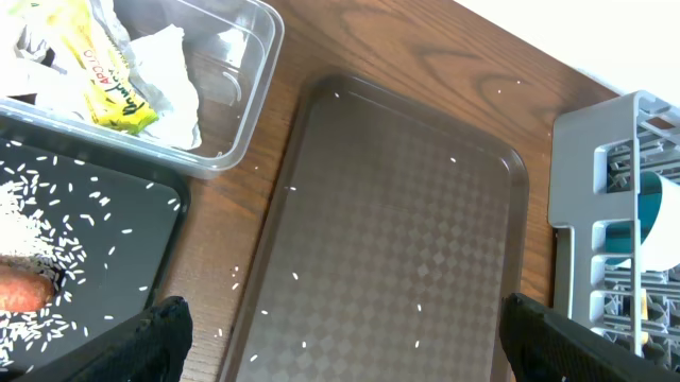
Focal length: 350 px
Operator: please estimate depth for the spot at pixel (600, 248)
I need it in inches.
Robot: about 15.3 inches
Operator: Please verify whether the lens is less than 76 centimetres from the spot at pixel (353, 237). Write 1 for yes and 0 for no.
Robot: 1
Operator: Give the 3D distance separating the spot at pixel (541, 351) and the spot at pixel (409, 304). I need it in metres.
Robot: about 0.292 metres
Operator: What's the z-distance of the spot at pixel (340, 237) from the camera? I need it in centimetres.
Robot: about 34.3 centimetres
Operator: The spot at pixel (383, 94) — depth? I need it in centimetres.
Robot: about 38.3 centimetres
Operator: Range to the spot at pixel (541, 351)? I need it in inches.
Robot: about 3.1 inches
